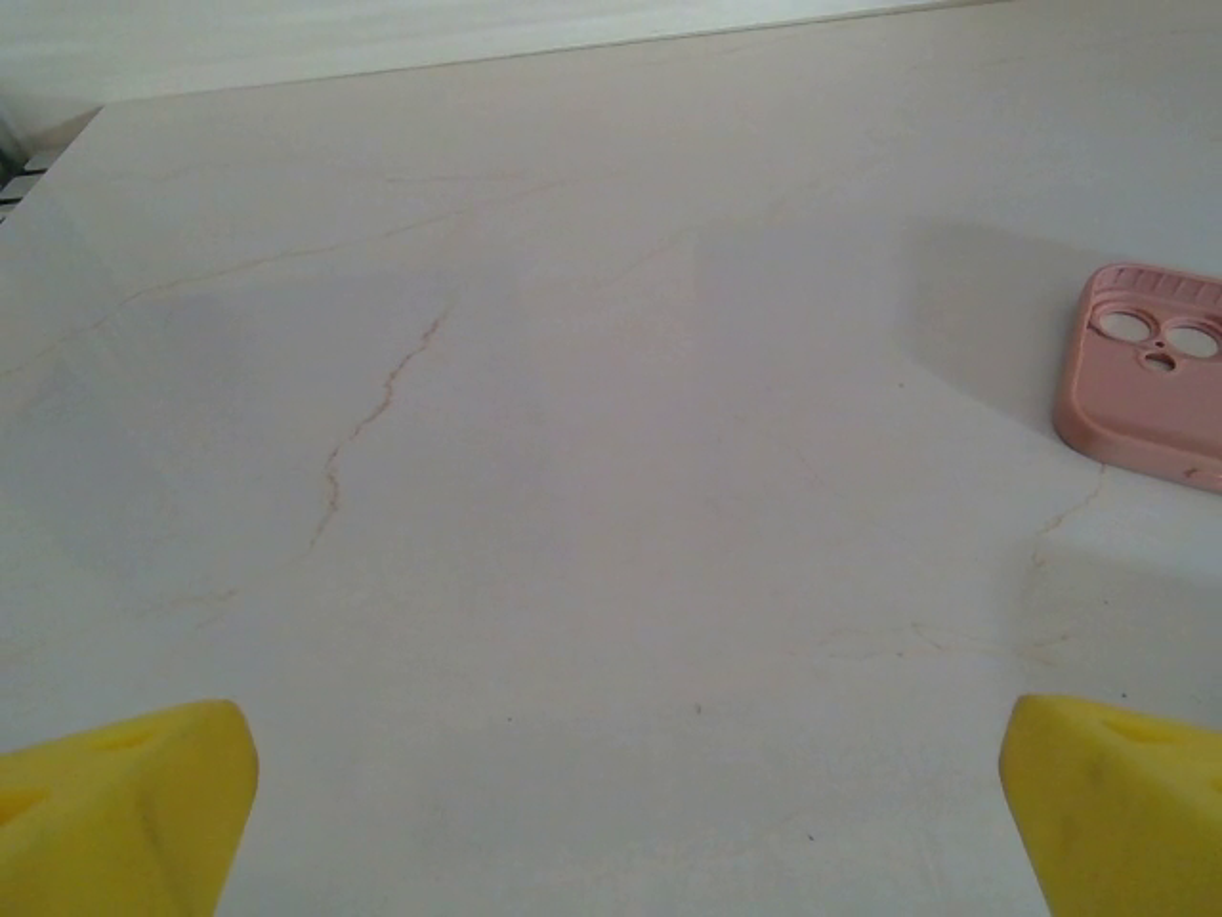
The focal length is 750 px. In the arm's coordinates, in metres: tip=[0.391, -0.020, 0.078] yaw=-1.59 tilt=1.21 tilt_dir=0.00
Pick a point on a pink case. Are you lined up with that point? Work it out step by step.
Pink case: at (1146, 373)
Going straight down, the gripper lands at: (647, 878)
Offset right in the picture ≈ 0.146 m
Offset up in the picture ≈ 0.123 m
Picture right, in the arm's axes = (cos(yaw), sin(yaw)) = (cos(-1.59), sin(-1.59)) = (-0.019, -1.000)
Picture up, in the arm's axes = (-sin(yaw), cos(yaw)) = (1.000, -0.019)
Move = offset right * picture right + offset up * picture up = 0.146 * (-0.019, -1.000) + 0.123 * (1.000, -0.019) = (0.120, -0.148) m
Target = tip + move = (0.391, -0.020) + (0.120, -0.148) = (0.511, -0.168) m
Length of the move = sqrt(0.120^2 + (-0.148)^2) = 0.191 m
Lined up (within 0.02 m)? 0.191 >= 0.02, so no
